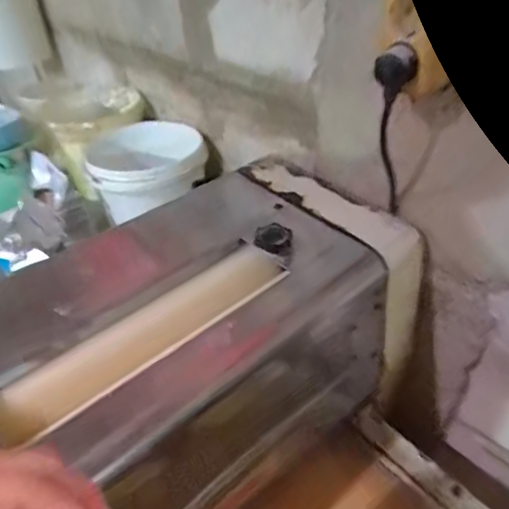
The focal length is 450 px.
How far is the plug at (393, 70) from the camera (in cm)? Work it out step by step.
Opposite edges: (415, 50), (380, 84)
Real size ~ 4.6 cm
Size in the image = sqrt((415 - 380)**2 + (84 - 50)**2) = 49 px
Distance from the camera = focal length * real size / size in the image = 450 * 4.6 / 49 = 42.2 cm
